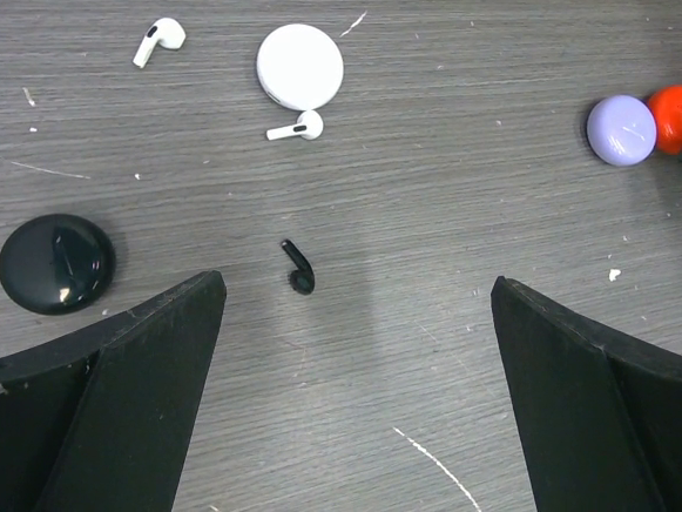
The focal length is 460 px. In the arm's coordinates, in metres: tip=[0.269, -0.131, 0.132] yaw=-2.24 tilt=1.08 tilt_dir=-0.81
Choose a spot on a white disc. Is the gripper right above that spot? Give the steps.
White disc: at (298, 62)
Spot straight below the gripper: (306, 297)
Offset right in the picture ~ -0.011 m
Offset up in the picture ~ 0.129 m
Picture right, in the arm's axes = (cos(yaw), sin(yaw)) = (cos(-2.24), sin(-2.24)) = (-0.620, -0.784)
Picture up, in the arm's axes = (-sin(yaw), cos(yaw)) = (0.784, -0.620)
Move = offset right * picture right + offset up * picture up = -0.011 * (-0.620, -0.784) + 0.129 * (0.784, -0.620) = (0.108, -0.071) m
New position = tip + move = (0.269, -0.131) + (0.108, -0.071) = (0.377, -0.202) m
Length of the move = sqrt(0.108**2 + (-0.071)**2) = 0.129 m
Lined up (within 0.02 m)? 0.129 >= 0.02, so no
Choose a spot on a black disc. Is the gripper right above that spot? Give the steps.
Black disc: at (55, 265)
Spot straight below the gripper: (306, 297)
Offset right in the picture ~ -0.121 m
Offset up in the picture ~ 0.011 m
Picture right, in the arm's axes = (cos(yaw), sin(yaw)) = (cos(-2.24), sin(-2.24)) = (-0.620, -0.784)
Picture up, in the arm's axes = (-sin(yaw), cos(yaw)) = (0.784, -0.620)
Move = offset right * picture right + offset up * picture up = -0.121 * (-0.620, -0.784) + 0.011 * (0.784, -0.620) = (0.084, 0.088) m
New position = tip + move = (0.269, -0.131) + (0.084, 0.088) = (0.353, -0.043) m
Length of the move = sqrt(0.084**2 + 0.088**2) = 0.122 m
Lined up (within 0.02 m)? 0.122 >= 0.02, so no
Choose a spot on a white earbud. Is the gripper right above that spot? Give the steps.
White earbud: at (166, 33)
Spot straight below the gripper: (306, 297)
Offset right in the picture ~ -0.083 m
Offset up in the picture ~ 0.140 m
Picture right, in the arm's axes = (cos(yaw), sin(yaw)) = (cos(-2.24), sin(-2.24)) = (-0.620, -0.784)
Picture up, in the arm's axes = (-sin(yaw), cos(yaw)) = (0.784, -0.620)
Move = offset right * picture right + offset up * picture up = -0.083 * (-0.620, -0.784) + 0.140 * (0.784, -0.620) = (0.161, -0.022) m
New position = tip + move = (0.269, -0.131) + (0.161, -0.022) = (0.430, -0.153) m
Length of the move = sqrt(0.161**2 + (-0.022)**2) = 0.162 m
Lined up (within 0.02 m)? 0.162 >= 0.02, so no
